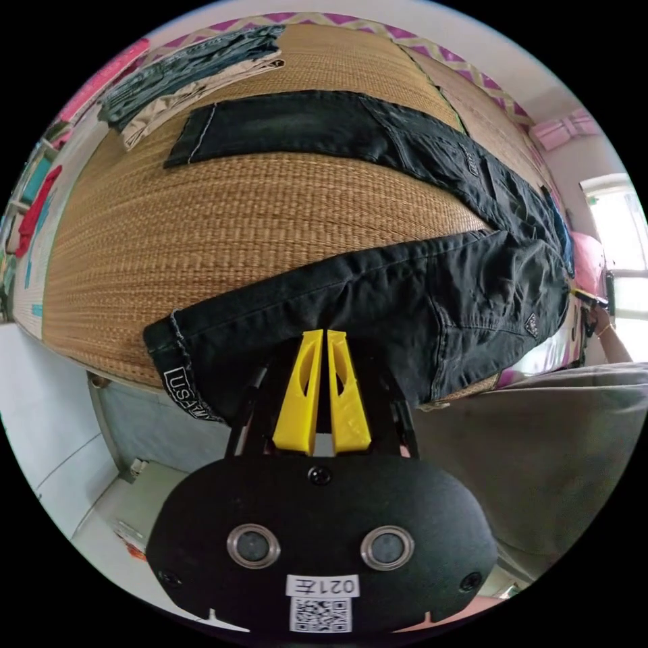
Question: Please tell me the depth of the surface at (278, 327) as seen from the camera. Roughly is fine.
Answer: About 26 cm.

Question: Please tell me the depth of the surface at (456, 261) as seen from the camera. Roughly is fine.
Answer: About 30 cm.

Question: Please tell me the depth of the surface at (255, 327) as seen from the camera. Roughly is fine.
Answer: About 25 cm.

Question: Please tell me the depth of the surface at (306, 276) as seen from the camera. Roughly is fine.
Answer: About 26 cm.

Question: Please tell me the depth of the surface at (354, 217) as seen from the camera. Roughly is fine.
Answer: About 28 cm.

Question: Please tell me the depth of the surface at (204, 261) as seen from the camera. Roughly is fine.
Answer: About 25 cm.

